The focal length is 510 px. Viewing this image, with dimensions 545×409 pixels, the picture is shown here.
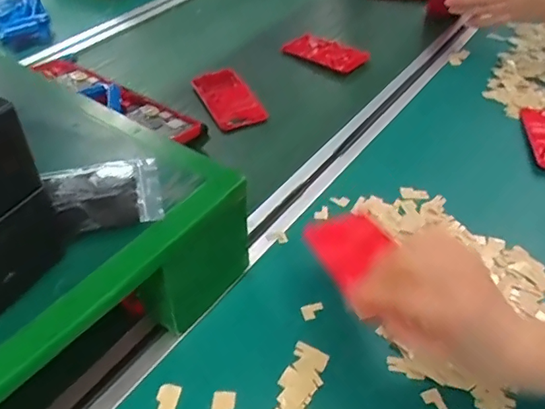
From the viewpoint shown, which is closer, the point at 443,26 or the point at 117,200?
the point at 117,200

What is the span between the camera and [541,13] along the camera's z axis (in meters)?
0.79

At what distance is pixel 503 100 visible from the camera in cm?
65.2

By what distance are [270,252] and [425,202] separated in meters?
0.17

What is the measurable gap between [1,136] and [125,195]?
0.10 meters

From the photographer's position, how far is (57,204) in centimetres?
35.5

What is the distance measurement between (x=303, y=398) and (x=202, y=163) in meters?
0.19

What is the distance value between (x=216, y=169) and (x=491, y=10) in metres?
0.58

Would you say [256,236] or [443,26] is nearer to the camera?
[256,236]

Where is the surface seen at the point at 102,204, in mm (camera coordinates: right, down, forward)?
(-118, 0, 356)

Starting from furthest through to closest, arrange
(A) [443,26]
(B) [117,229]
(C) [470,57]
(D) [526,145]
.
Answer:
(A) [443,26]
(C) [470,57]
(D) [526,145]
(B) [117,229]

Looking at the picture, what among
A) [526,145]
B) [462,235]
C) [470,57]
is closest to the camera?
[462,235]

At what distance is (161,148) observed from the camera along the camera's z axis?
0.41 meters

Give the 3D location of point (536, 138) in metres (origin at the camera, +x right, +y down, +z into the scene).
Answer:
(0.303, -0.076, 0.588)

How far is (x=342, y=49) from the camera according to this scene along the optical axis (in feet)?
2.46

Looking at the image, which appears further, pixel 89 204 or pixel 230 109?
pixel 230 109

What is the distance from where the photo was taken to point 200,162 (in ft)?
1.30

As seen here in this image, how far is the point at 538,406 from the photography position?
1.185ft

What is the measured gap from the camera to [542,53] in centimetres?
76.5

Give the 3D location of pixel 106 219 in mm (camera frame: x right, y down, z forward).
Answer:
(-112, 10, 348)

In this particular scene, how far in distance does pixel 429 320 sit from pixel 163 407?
0.20 m

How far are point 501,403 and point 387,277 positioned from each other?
0.456ft

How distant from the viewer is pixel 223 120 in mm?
617
